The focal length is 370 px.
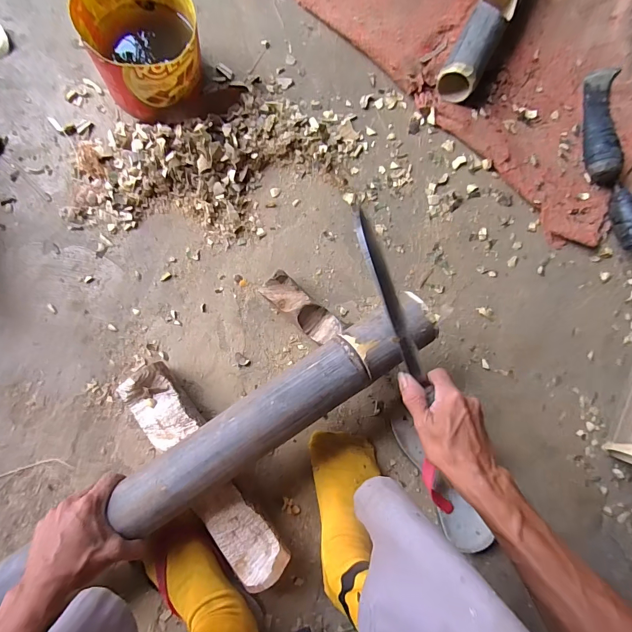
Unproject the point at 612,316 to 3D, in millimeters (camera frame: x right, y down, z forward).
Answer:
(446, 7, 598)

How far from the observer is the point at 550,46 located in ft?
2.122

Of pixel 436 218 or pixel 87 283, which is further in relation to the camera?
pixel 436 218

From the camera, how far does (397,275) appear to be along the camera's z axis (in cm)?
57.0

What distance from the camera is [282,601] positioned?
46.6cm

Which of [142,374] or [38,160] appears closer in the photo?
[142,374]

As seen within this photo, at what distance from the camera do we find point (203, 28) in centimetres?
58.3

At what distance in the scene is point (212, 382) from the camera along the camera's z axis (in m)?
0.508

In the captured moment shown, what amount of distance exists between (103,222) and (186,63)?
0.233m

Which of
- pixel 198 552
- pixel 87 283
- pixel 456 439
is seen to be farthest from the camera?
pixel 87 283

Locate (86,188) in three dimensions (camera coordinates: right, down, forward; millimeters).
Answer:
(-324, -175, 512)

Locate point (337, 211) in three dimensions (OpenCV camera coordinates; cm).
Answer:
(2.8, -15.1, 57.3)

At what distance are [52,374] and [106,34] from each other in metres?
0.467

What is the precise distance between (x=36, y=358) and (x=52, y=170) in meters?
0.265

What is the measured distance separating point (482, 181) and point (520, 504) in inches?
18.42

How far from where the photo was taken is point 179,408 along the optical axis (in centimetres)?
45.0

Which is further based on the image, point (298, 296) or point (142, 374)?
point (298, 296)

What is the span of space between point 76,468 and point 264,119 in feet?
1.831

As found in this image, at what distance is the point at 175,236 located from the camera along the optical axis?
53.3 centimetres

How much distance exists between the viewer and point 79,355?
0.488 metres

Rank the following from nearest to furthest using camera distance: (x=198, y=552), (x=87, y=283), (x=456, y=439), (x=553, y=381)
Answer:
(x=456, y=439), (x=198, y=552), (x=87, y=283), (x=553, y=381)

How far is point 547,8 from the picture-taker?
658 mm

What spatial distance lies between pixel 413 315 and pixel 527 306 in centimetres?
25.9
